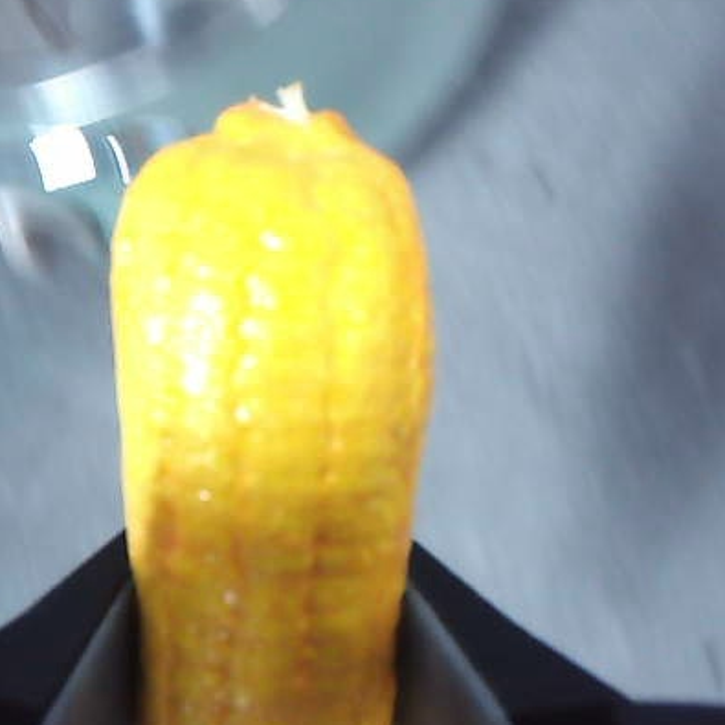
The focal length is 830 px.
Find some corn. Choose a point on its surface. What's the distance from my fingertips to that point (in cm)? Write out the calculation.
Where the fingertips would meet: pixel (280, 579), depth ≈ 12.3 cm
Corn: pixel (272, 476), depth ≈ 9.0 cm
Forward = object depth − fingertip depth = 9.0 − 12.3 = -3.3 cm
Right of the fingertips ≈ -0.1 cm
Down from the fingertips ≈ -1.9 cm
Distance = √(forward² + right² + down²) = √((-3.3)² + (-0.1)² + (-1.9)²) = 3.8 cm
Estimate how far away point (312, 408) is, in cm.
8.9
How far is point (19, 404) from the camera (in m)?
0.36
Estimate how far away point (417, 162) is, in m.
0.32
